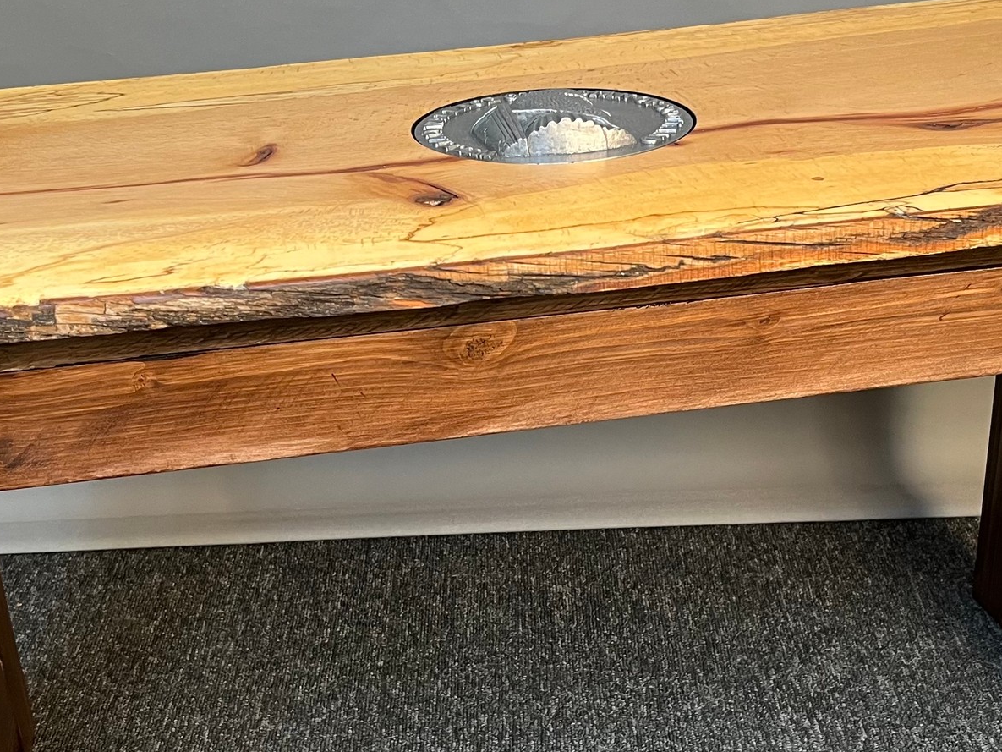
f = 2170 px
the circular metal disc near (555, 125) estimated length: 16 centimetres
